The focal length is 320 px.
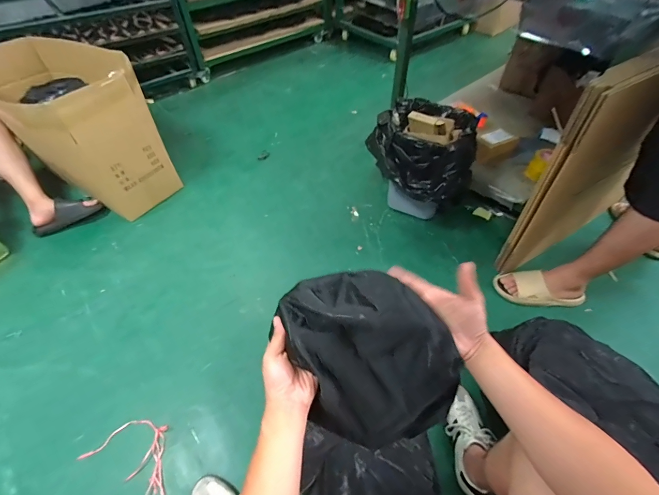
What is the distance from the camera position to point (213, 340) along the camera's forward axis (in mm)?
1048

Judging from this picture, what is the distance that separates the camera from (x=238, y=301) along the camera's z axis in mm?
1161

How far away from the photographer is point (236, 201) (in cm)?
149.2

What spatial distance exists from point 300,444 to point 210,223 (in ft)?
3.799

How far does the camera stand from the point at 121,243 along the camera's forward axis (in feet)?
4.378

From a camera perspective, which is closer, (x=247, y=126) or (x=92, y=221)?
(x=92, y=221)

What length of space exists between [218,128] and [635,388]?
213.4 centimetres

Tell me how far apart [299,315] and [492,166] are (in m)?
1.247

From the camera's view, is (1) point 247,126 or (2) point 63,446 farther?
(1) point 247,126

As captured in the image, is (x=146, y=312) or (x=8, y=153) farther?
(x=8, y=153)

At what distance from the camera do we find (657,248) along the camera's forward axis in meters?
1.194

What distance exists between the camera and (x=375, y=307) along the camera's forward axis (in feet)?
1.422

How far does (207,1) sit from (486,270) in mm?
2357

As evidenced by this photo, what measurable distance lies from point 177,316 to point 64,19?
1.989 metres

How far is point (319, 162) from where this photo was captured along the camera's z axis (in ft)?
5.737

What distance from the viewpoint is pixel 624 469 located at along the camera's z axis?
0.353m

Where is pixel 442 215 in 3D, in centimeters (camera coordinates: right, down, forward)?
(46.4, -13.0, 131.4)

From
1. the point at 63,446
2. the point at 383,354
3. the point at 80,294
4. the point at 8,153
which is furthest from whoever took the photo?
the point at 8,153

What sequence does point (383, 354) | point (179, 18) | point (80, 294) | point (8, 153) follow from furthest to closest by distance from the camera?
1. point (179, 18)
2. point (8, 153)
3. point (80, 294)
4. point (383, 354)

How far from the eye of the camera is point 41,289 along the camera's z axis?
3.921 ft

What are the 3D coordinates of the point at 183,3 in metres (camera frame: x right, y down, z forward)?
(-0.882, -1.475, 1.941)

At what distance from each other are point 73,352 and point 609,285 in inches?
74.16

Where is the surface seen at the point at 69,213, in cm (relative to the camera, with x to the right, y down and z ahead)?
(-110.5, -14.4, 136.2)
